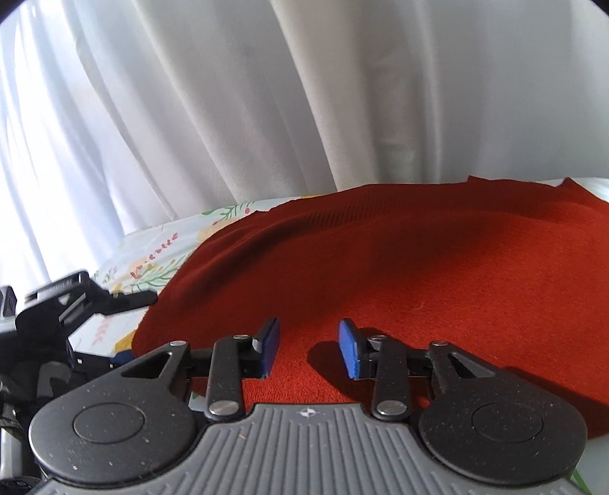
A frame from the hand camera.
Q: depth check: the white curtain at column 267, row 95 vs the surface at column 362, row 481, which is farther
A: white curtain at column 267, row 95
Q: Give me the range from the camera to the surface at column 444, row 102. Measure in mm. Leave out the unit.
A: 256
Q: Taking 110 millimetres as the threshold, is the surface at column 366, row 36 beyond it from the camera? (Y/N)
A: Y.
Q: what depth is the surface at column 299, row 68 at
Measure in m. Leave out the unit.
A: 0.258
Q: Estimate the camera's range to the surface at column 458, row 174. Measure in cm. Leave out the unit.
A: 30.8
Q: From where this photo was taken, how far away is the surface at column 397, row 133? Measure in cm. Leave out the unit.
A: 29.4
